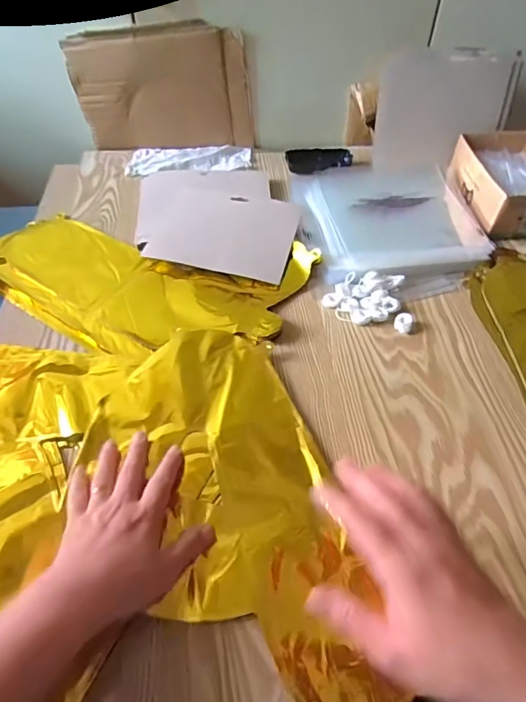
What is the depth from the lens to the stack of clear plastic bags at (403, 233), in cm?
65.3
